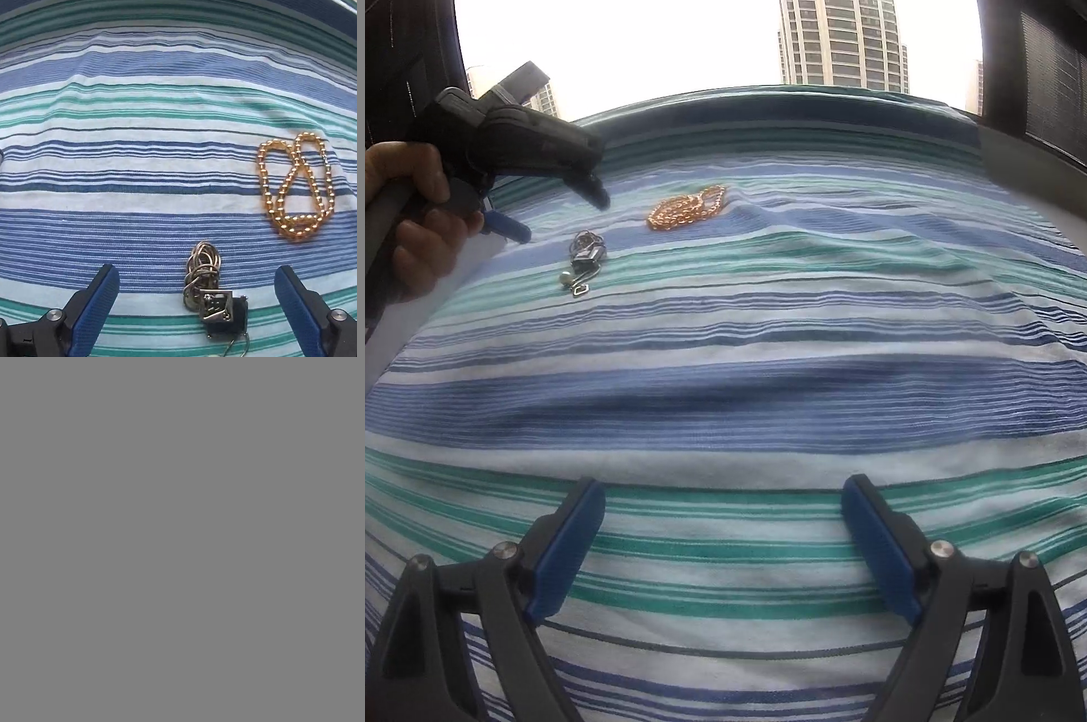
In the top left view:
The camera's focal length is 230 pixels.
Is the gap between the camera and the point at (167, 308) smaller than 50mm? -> No
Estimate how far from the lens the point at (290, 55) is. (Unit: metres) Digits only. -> 0.285
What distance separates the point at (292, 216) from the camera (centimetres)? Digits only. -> 15.6
